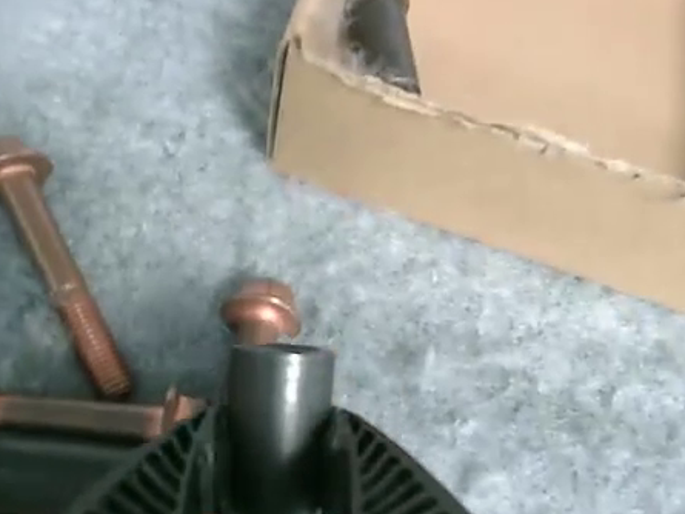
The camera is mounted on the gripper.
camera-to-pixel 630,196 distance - 18cm
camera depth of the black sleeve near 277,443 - 11cm
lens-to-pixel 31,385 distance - 17cm
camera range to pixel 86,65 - 22cm
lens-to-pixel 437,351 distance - 19cm
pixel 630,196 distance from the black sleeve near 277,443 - 11cm
